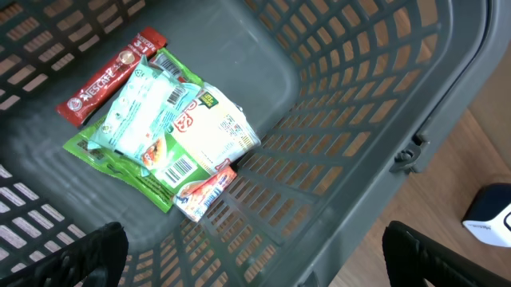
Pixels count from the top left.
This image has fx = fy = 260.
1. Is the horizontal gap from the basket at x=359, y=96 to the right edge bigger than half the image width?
No
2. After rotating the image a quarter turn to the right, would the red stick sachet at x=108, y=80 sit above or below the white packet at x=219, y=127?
Above
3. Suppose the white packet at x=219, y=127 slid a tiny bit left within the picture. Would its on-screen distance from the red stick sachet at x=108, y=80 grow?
No
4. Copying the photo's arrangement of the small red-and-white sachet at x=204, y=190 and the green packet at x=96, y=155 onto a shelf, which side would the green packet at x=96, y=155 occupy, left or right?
Left
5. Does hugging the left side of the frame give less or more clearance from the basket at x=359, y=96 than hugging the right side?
More
